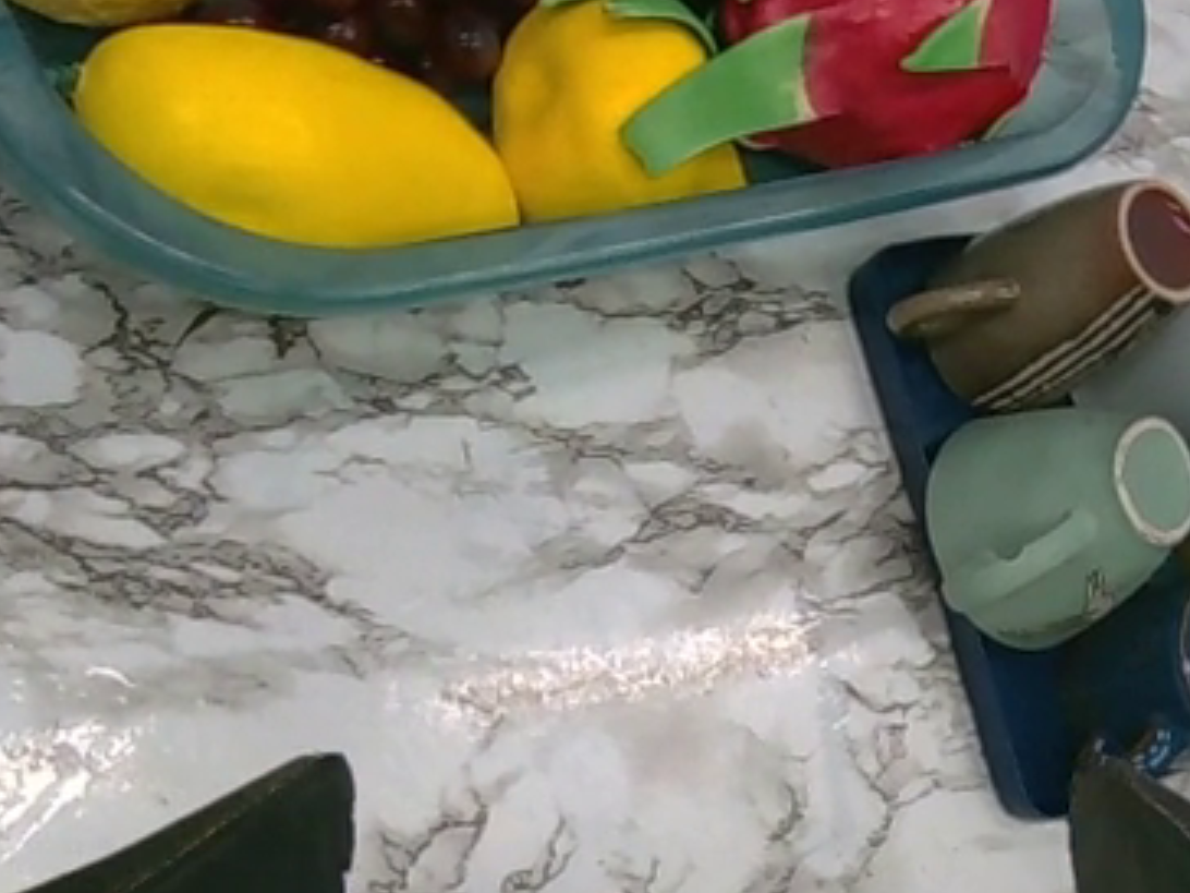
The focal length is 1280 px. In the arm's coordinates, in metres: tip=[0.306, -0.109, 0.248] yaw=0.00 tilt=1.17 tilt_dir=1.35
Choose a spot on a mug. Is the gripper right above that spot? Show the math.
Mug: at (1067, 282)
Spot straight below the gripper: (353, 878)
Error right in the image ≈ 0.196 m
Error up in the image ≈ 0.189 m
Image right, in the arm's axes = (cos(yaw), sin(yaw)) = (cos(0.00), sin(0.00)) = (1.000, 0.000)
Image up, in the arm's axes = (-sin(yaw), cos(yaw)) = (0.000, 1.000)
Move = error right × image right + error up × image up = 0.196 × (1.000, 0.000) + 0.189 × (0.000, 1.000) = (0.196, 0.189) m
Target = tip + move = (0.306, -0.109) + (0.196, 0.189) = (0.502, 0.080) m
Distance to move = √(0.196² + 0.189²) = 0.272 m
Lined up (within 0.02 m)? 0.272 ≥ 0.02, so no
